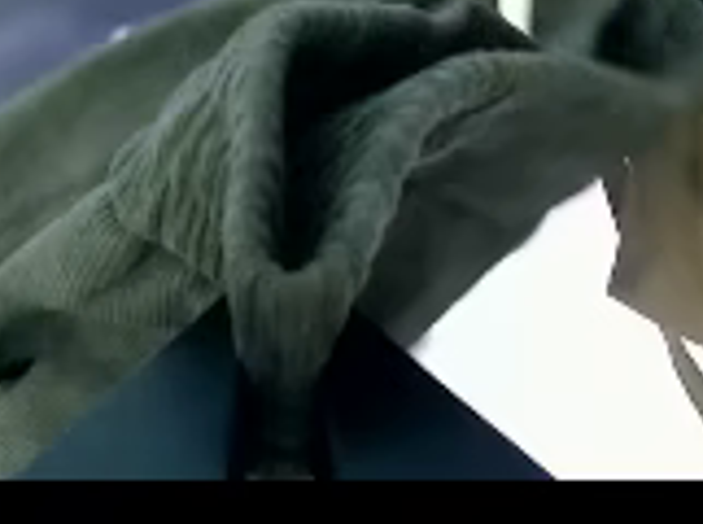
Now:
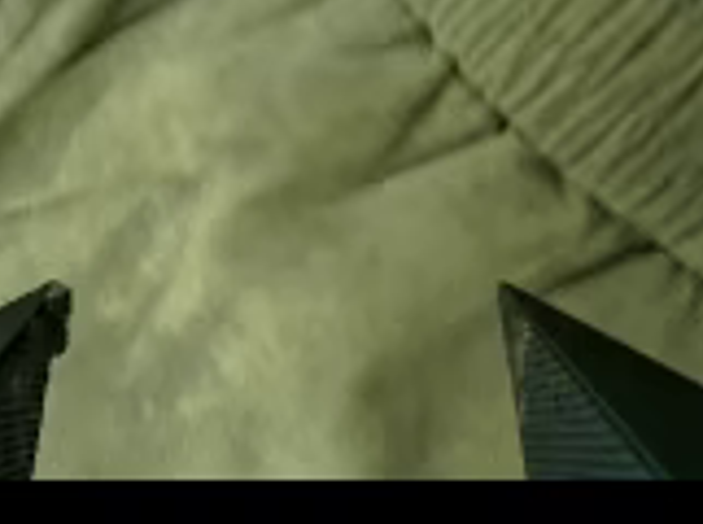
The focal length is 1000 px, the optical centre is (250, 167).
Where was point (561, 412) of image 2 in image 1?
on the gripper
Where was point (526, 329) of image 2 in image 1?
on the gripper
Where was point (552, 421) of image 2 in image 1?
on the gripper
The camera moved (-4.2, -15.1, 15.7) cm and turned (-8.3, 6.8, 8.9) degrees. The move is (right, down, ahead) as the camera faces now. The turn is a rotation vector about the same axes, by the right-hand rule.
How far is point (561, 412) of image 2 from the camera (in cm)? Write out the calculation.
Same point in image 1: it moves with the camera, so can't triangulate
Depth ~ 16.2 cm
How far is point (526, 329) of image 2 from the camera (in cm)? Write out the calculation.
Same point in image 1: it moves with the camera, so can't triangulate
Depth ~ 17.6 cm
